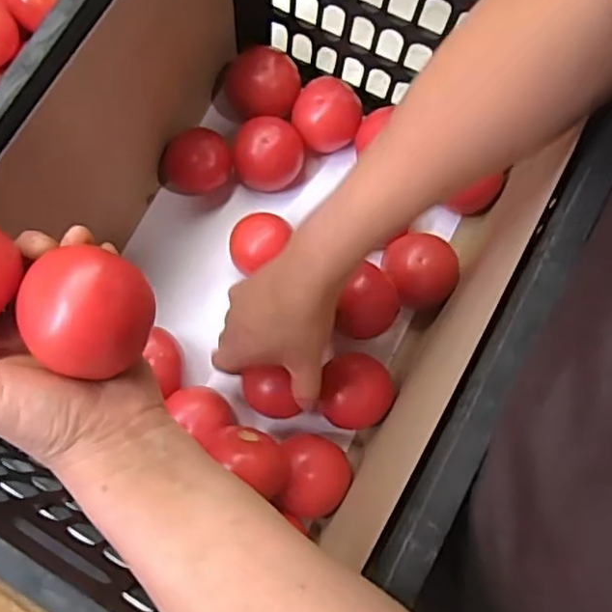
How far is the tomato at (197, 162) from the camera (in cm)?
60.5
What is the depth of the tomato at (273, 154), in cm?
60.2
